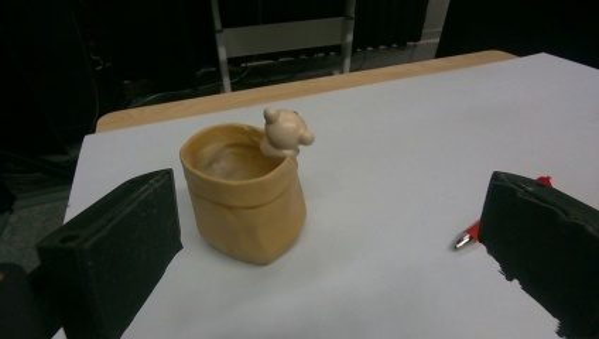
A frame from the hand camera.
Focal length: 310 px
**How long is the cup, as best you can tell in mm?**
around 108 mm

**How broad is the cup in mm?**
I'd estimate 72 mm.

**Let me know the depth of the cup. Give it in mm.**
185 mm from the camera.

